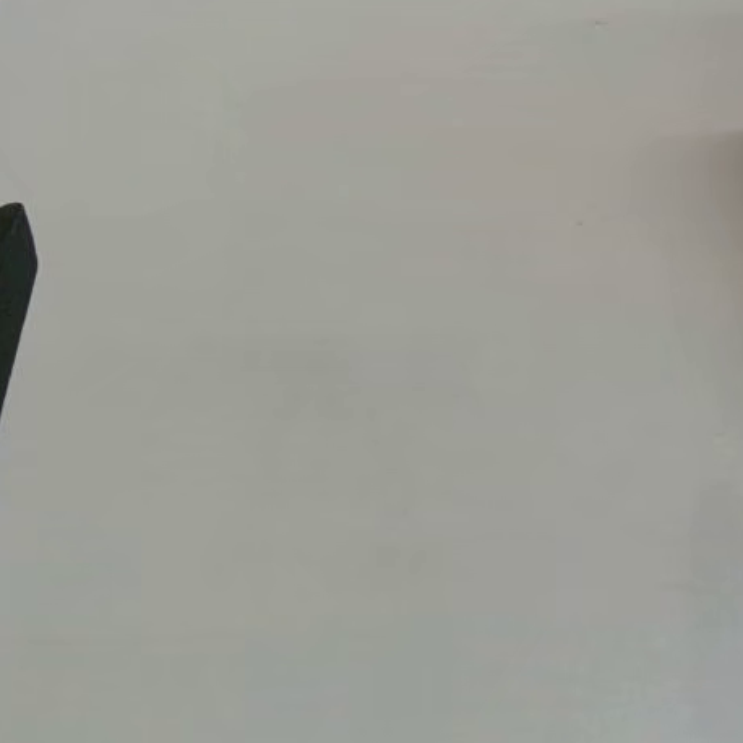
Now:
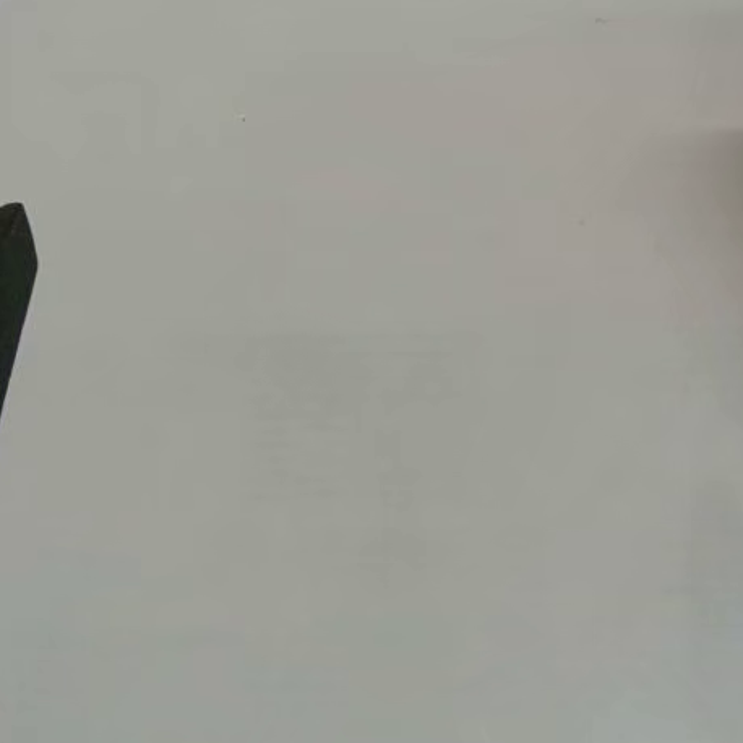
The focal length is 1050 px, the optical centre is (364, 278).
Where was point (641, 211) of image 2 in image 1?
[639, 213]
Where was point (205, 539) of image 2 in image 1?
[205, 540]
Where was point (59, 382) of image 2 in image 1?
[60, 383]
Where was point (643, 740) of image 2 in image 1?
[641, 739]
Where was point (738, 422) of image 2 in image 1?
[736, 423]
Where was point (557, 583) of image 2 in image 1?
[556, 583]
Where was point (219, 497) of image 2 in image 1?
[220, 498]
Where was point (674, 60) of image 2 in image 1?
[671, 63]
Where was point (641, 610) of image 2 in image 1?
[639, 610]
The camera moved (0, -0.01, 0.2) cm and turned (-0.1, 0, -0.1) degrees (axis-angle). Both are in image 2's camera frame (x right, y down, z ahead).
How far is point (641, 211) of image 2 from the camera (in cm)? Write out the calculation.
Match in image 1: (639, 213)
Lens distortion: small
With the camera's turn undone = (639, 213) rotated by (0.1, 0, 0.1) degrees = (639, 212)
Shift in x = 639 - 641 = -2 px, too small to triangulate
Depth by eye ~ 46.0 cm
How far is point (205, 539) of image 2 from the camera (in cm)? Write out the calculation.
Match in image 1: (205, 540)
Lens distortion: small
With the camera's turn undone = (205, 540) rotated by (0.1, 0, 0.1) degrees = (205, 538)
Shift in y = 538 - 539 = -1 px, too small to triangulate
Depth by eye ~ 33.5 cm
